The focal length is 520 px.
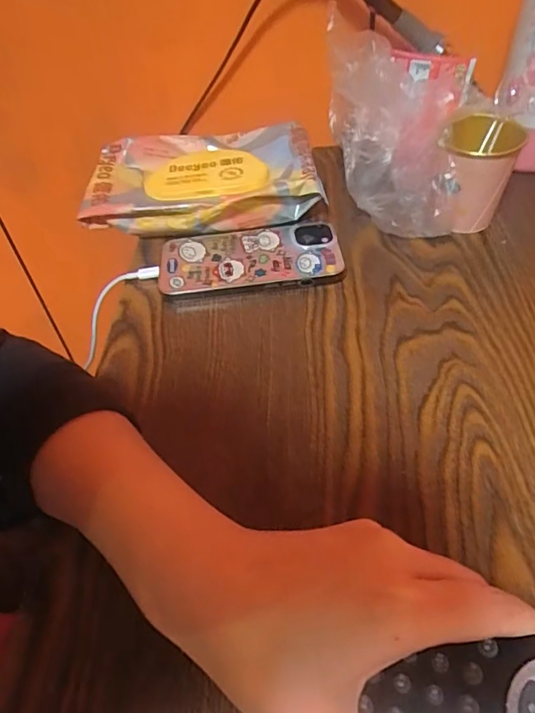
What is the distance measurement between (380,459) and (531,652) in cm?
13.5

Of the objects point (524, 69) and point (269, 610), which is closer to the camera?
point (269, 610)

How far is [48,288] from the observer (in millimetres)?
860

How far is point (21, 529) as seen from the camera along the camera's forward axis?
56.3 centimetres

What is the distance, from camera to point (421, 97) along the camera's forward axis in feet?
1.410

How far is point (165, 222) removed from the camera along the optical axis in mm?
453

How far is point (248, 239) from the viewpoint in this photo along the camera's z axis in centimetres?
44.2

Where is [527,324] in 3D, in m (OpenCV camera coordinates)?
(0.183, -0.022, 0.363)

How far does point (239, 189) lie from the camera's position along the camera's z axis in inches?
18.06

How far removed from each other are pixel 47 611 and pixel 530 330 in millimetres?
344

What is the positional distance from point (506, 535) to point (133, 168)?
1.431ft

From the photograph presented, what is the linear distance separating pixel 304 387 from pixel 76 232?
567 mm

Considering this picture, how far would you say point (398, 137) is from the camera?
44.1cm

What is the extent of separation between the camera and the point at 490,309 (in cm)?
37.5

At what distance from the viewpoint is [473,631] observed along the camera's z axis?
169 millimetres

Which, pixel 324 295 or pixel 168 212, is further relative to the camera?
pixel 168 212

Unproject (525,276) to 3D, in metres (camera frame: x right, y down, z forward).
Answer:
(0.198, -0.061, 0.395)

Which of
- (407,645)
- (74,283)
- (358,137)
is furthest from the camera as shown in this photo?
(74,283)

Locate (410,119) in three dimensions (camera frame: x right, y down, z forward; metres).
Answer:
(0.121, -0.201, 0.436)

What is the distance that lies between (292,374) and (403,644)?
0.669ft

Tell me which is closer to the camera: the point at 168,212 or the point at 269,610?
the point at 269,610

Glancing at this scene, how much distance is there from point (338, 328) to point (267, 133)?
9.38 inches

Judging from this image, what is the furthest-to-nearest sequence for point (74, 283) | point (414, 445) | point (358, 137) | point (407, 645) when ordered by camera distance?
point (74, 283) → point (358, 137) → point (414, 445) → point (407, 645)
